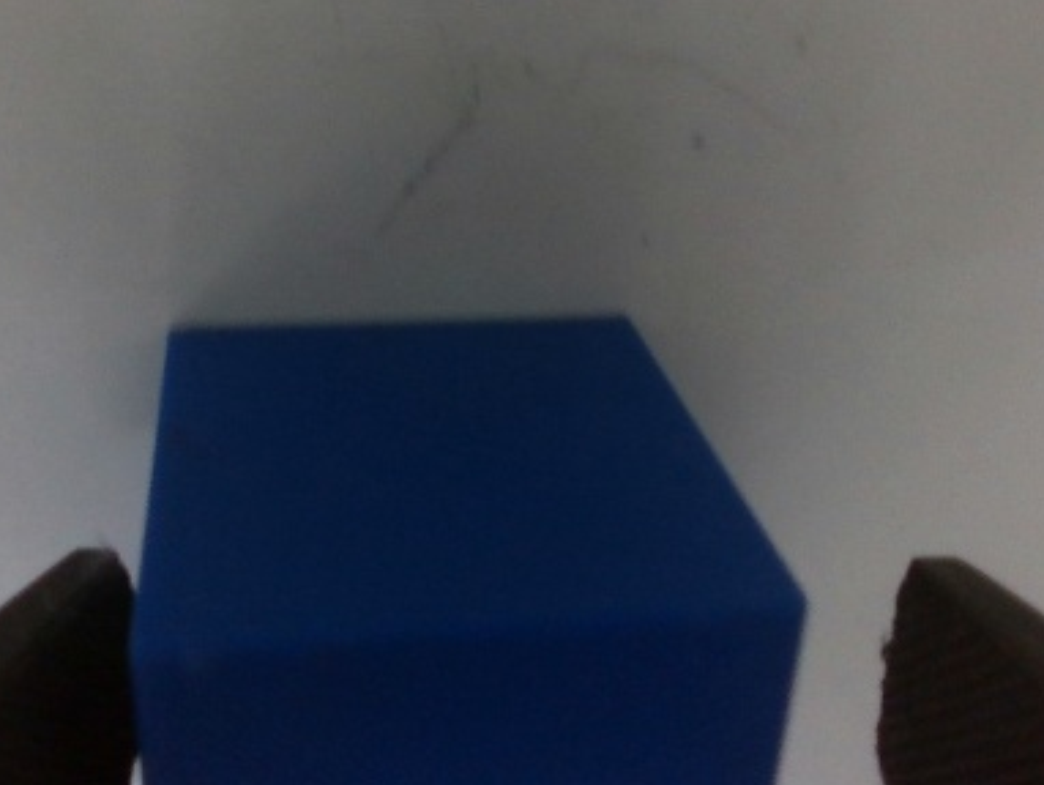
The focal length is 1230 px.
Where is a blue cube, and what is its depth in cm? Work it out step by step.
Location: (468, 614)
Opposite edges: (143, 562), (780, 562)
Size in the image = 780 − 143 = 637 px
True size ≈ 5.5 cm
Distance = focal length × true size ÷ size in the image = 1230 × 5.5 ÷ 637 = 10.6 cm
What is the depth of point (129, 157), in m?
0.130
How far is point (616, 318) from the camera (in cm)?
14.7
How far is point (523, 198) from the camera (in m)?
0.138
